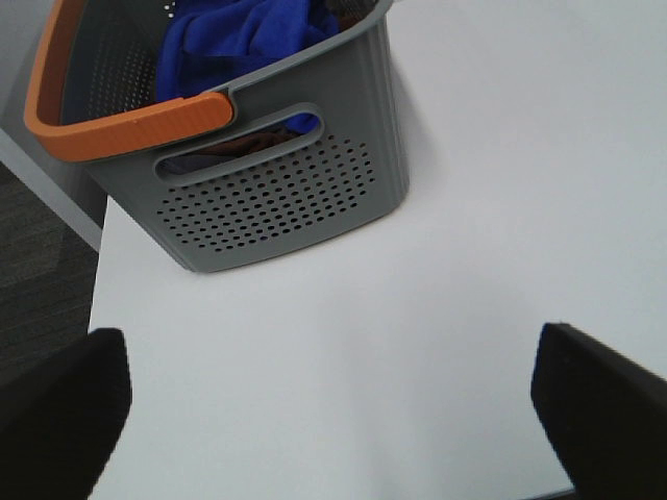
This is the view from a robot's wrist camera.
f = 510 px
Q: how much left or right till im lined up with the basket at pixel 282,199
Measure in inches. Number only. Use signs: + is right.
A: -1.4
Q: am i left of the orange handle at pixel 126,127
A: No
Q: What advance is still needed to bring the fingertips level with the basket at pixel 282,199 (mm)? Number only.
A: 286
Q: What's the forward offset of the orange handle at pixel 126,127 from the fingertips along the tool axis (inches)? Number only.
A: 8.7
